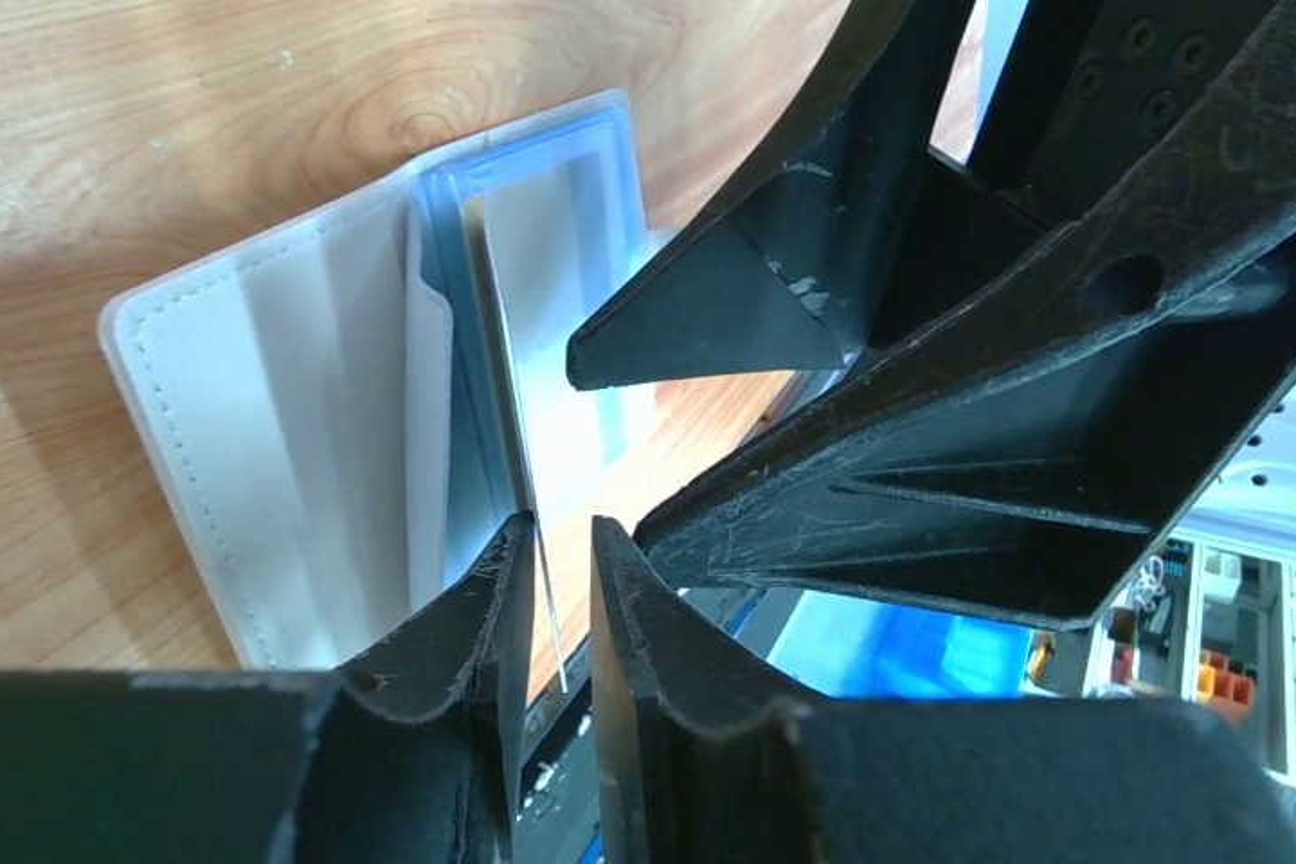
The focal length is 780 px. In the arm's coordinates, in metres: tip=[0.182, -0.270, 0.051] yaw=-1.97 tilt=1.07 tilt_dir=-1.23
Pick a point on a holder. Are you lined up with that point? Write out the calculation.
Holder: at (279, 450)
Going straight down, the gripper lands at: (451, 498)
Offset right in the image ≈ -0.034 m
Offset up in the image ≈ 0.016 m
Image right, in the arm's axes = (cos(yaw), sin(yaw)) = (cos(-1.97), sin(-1.97)) = (-0.389, -0.921)
Image up, in the arm's axes = (-sin(yaw), cos(yaw)) = (0.921, -0.389)
Move = offset right * image right + offset up * image up = -0.034 * (-0.389, -0.921) + 0.016 * (0.921, -0.389) = (0.028, 0.025) m
New position = tip + move = (0.182, -0.270) + (0.028, 0.025) = (0.210, -0.245) m
Length of the move = sqrt(0.028^2 + 0.025^2) = 0.038 m
Lined up (within 0.02 m)? 0.038 >= 0.02, so no
